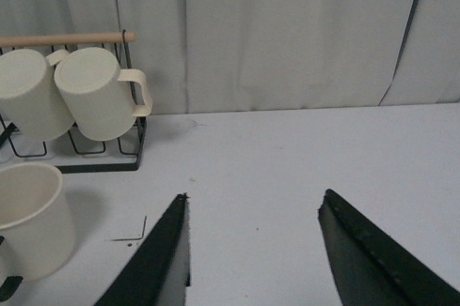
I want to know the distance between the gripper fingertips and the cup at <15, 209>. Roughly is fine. Approximately 39 cm
